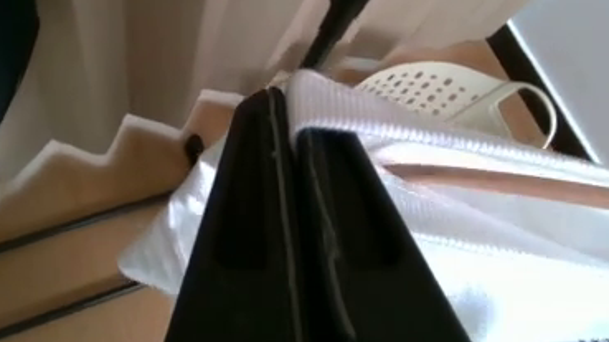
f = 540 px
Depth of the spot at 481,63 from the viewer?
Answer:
The spot at 481,63 is at a depth of 1.58 m.
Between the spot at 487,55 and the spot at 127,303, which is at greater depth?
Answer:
Between the spot at 487,55 and the spot at 127,303, the more distant from the lens is the spot at 487,55.
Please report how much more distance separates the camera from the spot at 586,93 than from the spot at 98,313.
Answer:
The depth offset of the spot at 586,93 relative to the spot at 98,313 is 0.43 m.
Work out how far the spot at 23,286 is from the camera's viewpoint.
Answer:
In camera coordinates, the spot at 23,286 has a depth of 1.03 m.
